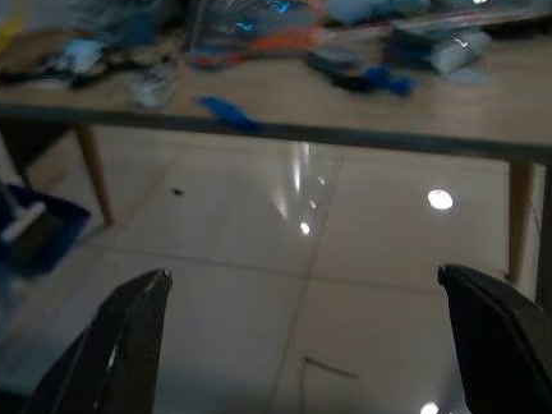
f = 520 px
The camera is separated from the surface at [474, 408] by 9.5 centimeters.
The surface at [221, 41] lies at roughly 52.1 centimeters from the camera.
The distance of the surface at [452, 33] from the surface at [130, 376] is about 45.8 centimeters.
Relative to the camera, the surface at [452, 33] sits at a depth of 46.4 centimeters.
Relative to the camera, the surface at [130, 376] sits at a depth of 8.4 centimeters.
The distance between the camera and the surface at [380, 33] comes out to 49.4 centimeters.
